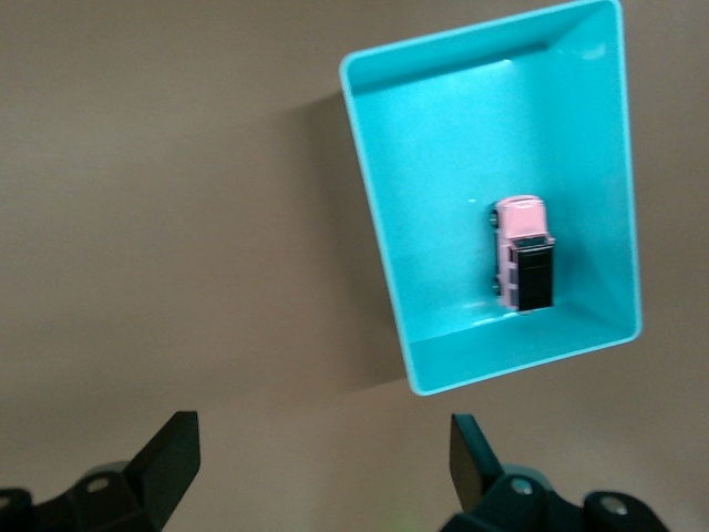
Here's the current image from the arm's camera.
the pink jeep toy at pixel column 523, row 283_width: 60 millimeters
length estimate for the pink jeep toy at pixel column 523, row 283: 128 millimeters
3D distance between the pink jeep toy at pixel column 523, row 283 and the turquoise bin at pixel column 471, row 116: 191 millimeters
